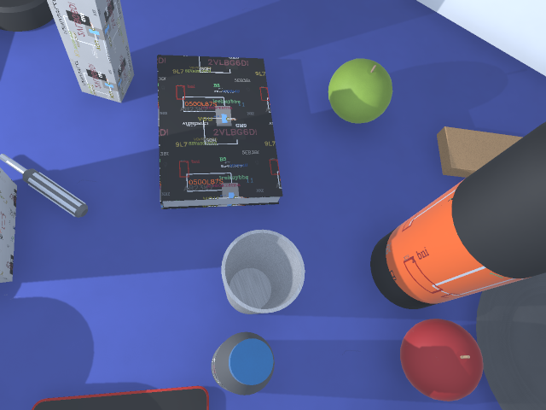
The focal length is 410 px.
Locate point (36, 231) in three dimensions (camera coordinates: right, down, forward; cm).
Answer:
(-23.2, 2.6, 39.8)

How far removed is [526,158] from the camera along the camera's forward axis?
242 mm

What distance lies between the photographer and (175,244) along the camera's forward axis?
418 mm

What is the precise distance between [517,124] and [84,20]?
0.557 meters

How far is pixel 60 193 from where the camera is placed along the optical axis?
401 mm

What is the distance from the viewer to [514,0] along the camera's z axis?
22.21 inches

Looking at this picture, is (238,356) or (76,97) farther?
(76,97)

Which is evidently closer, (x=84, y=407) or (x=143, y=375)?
(x=84, y=407)

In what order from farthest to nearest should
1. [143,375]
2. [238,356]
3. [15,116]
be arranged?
[15,116] → [143,375] → [238,356]

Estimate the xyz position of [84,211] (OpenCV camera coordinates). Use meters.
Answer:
(-0.187, 0.006, 0.402)

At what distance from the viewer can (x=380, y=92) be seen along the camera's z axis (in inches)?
18.27

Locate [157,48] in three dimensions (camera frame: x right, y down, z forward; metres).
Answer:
(-0.145, -0.196, 0.508)

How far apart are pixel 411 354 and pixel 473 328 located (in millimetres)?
115

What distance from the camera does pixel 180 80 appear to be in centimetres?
46.9

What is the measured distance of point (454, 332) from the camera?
0.371 m

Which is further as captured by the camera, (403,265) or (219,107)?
(219,107)

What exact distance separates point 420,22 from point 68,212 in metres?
0.554

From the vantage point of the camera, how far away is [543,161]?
23.4 cm

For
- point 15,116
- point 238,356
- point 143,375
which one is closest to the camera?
point 238,356

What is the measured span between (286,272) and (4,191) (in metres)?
0.273

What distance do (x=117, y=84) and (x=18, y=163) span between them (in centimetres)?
13.1

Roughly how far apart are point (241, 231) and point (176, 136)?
0.125m

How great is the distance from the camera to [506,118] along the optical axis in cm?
57.3
